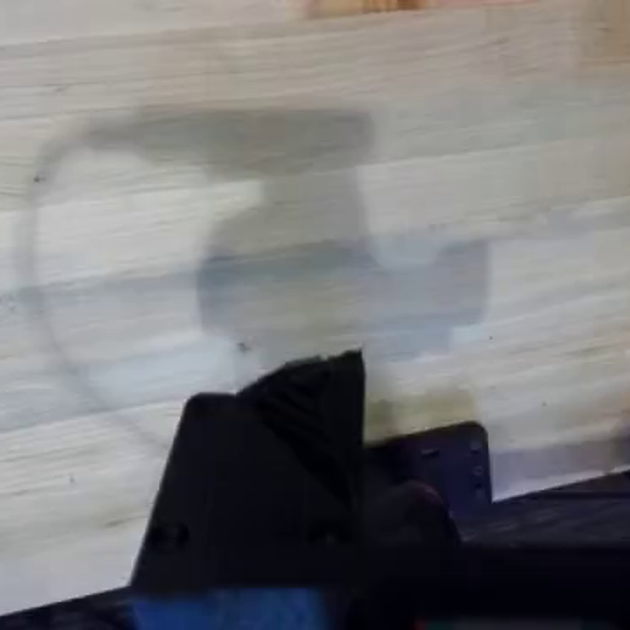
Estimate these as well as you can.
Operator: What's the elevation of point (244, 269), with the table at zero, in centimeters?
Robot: 0.0 centimeters.
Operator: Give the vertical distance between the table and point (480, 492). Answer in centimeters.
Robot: 1.6 centimeters.
